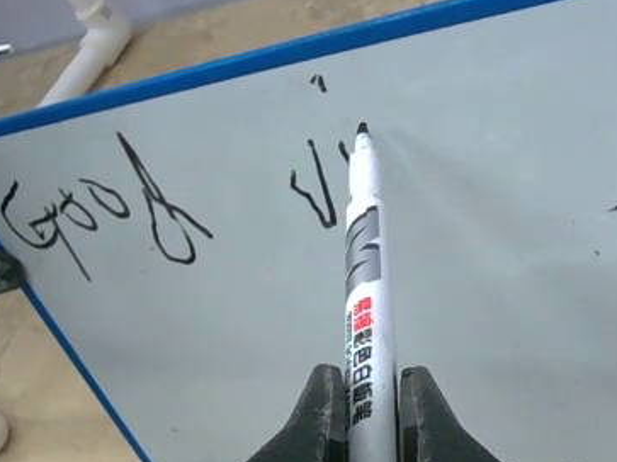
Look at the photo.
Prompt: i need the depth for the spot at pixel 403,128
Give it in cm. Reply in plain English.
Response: Maybe 21 cm.

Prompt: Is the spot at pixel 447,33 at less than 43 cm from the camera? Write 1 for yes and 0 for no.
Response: 1

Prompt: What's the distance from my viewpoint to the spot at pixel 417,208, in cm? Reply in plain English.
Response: Maybe 22 cm.

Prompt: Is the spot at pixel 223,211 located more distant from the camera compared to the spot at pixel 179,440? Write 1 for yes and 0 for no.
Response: 0

